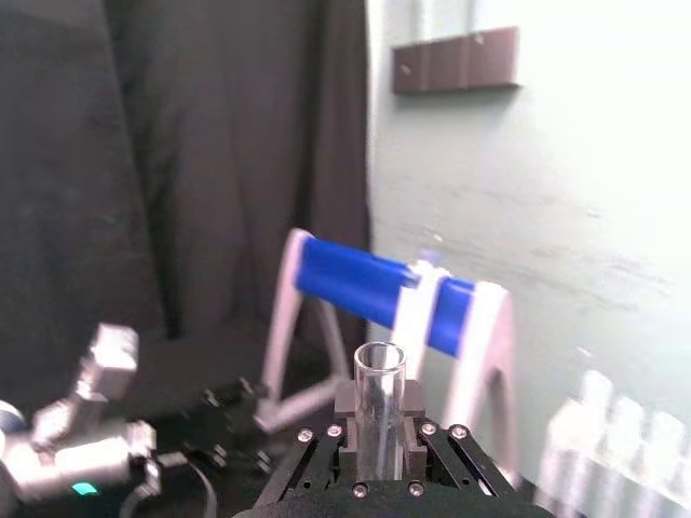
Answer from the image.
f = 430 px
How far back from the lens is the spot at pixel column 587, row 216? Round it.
about 67 centimetres
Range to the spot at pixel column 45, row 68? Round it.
about 61 centimetres
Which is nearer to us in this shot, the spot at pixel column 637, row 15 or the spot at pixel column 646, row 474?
the spot at pixel column 646, row 474
